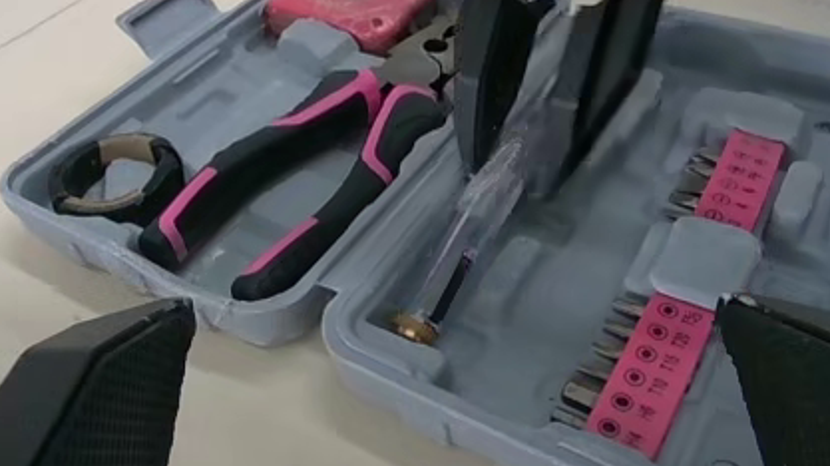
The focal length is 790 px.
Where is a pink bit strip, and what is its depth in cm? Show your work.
Position in the image: (645, 391)
Edge pixels: (621, 357), (688, 388)
Span in pixels = √((688 - 621)² + (388 - 357)²) = 74 px
Real span ≈ 1.6 cm
Depth = focal length · real span / span in pixels = 790 · 1.6 / 74 = 17.1 cm
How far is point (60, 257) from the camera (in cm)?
26.0
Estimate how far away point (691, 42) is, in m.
0.277
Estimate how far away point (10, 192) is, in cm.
24.4
